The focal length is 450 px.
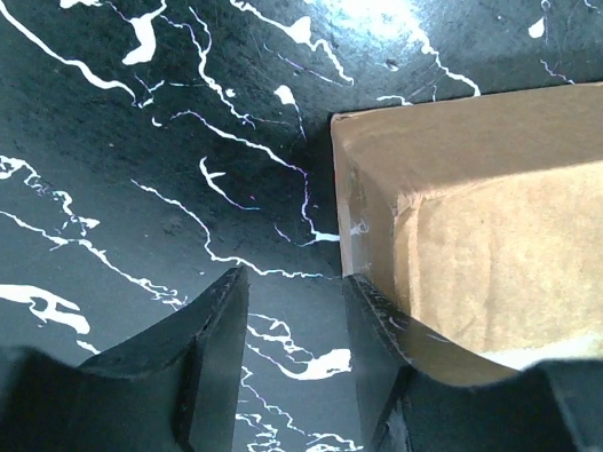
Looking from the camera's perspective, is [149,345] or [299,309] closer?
[149,345]

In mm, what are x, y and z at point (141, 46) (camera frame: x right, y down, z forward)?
(-51, -57, 141)

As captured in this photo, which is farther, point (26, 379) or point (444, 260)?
point (444, 260)

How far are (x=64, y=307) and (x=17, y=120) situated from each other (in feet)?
0.24

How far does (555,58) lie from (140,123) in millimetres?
148

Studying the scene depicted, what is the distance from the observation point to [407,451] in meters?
0.07

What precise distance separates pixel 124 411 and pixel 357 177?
0.290 feet

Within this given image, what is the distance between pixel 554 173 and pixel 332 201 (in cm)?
8.8

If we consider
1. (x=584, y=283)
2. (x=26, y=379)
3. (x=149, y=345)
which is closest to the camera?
(x=26, y=379)

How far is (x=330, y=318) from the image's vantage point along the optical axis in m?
0.20

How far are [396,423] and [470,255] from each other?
4.1 cm

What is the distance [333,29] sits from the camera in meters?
0.14

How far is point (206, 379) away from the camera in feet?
0.29

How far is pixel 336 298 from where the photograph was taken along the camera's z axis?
0.626 ft

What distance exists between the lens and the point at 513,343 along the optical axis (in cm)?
11.1

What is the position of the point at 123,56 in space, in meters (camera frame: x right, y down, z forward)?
(-0.057, -0.054, 0.141)

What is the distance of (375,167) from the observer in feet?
0.37

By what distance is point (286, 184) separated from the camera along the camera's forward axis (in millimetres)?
166

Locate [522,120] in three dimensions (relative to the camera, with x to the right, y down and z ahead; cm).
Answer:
(6.3, -3.0, 12.6)

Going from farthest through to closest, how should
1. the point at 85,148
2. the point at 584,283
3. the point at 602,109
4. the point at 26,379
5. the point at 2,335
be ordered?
the point at 2,335
the point at 85,148
the point at 602,109
the point at 584,283
the point at 26,379

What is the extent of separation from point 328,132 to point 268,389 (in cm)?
12.2

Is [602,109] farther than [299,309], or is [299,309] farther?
[299,309]

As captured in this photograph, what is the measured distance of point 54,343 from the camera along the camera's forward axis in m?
0.18
